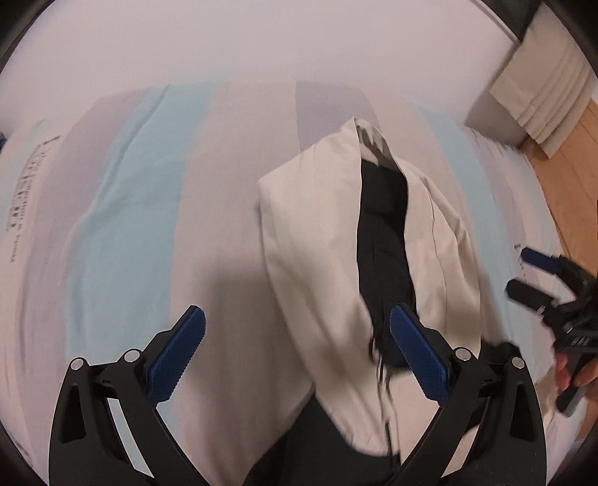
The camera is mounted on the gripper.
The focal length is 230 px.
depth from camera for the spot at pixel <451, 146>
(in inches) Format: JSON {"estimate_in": 14.7}
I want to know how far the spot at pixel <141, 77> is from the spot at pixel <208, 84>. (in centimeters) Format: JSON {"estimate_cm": 17.0}
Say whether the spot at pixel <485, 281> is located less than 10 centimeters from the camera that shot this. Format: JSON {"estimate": false}
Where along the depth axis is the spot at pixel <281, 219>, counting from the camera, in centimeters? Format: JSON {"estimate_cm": 17.8}
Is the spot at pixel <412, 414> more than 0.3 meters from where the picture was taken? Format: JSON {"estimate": false}
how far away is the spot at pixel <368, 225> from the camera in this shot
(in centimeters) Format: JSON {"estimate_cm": 24.4}
